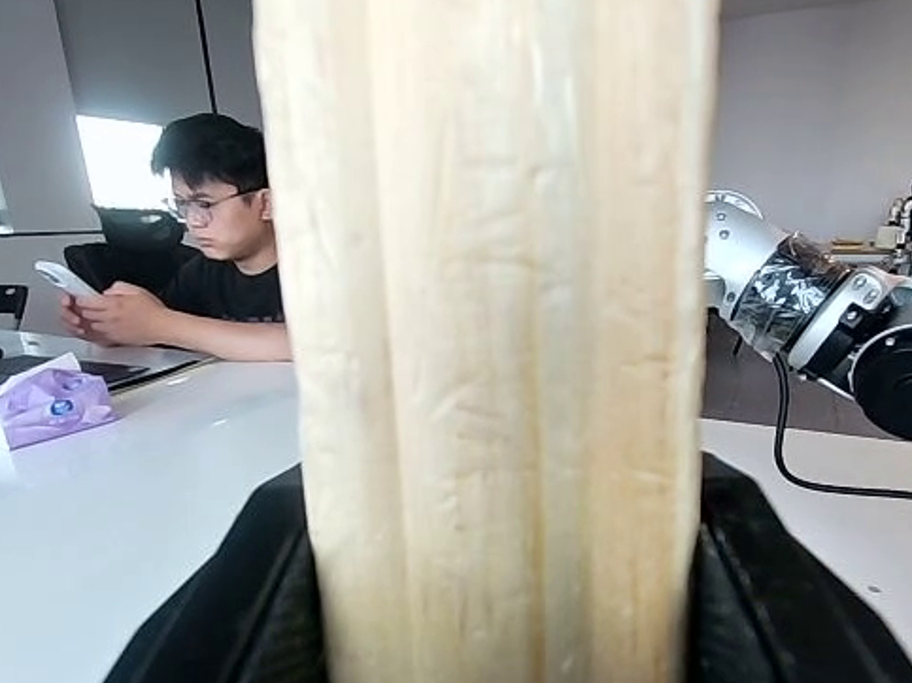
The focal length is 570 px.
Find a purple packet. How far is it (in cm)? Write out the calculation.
Location: (51, 399)
Edge pixels: (26, 370), (49, 438)
Size in the image = √((49 - 26)² + (438 - 370)²) = 72 px
Physical size ≈ 8.4 cm
Distance = focal length · physical size / size in the image = 570 · 8.4 / 72 = 66.5 cm
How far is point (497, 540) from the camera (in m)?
0.060
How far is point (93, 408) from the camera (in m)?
0.719
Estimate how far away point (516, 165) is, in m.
0.055
